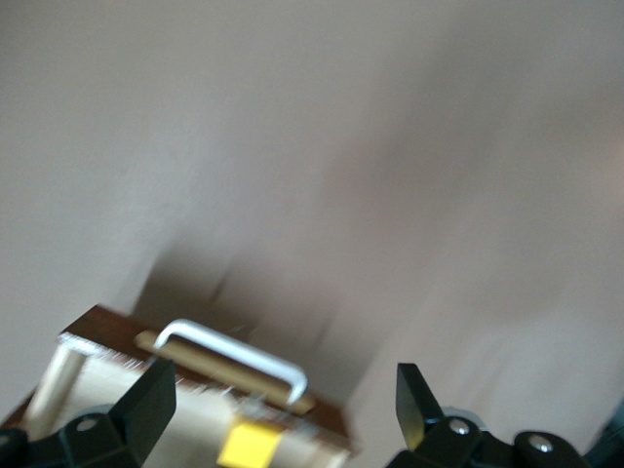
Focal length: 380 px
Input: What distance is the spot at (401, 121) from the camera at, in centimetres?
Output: 51.5cm
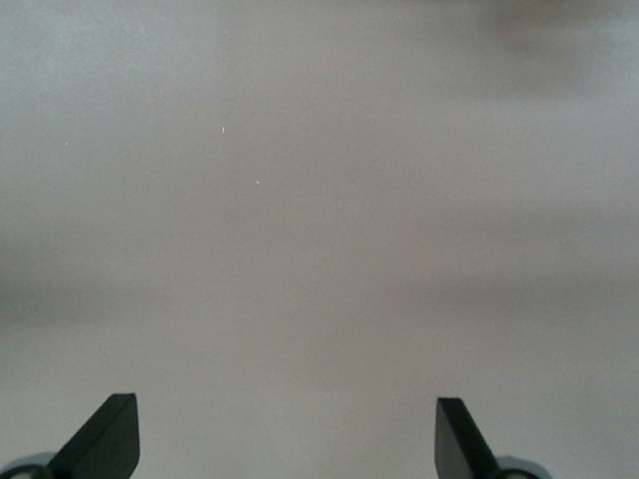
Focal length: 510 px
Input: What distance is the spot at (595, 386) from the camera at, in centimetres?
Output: 61.4cm
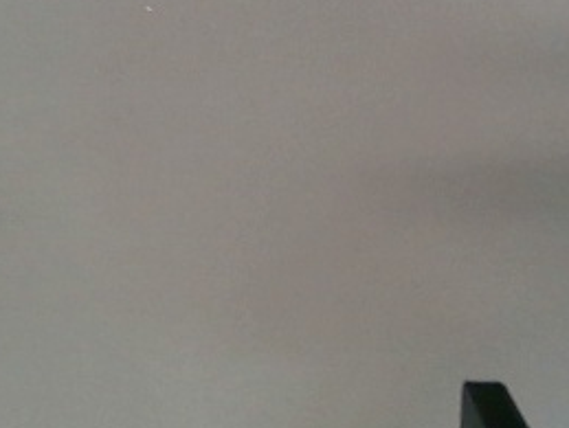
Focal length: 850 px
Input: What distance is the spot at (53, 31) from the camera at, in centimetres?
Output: 53.6cm
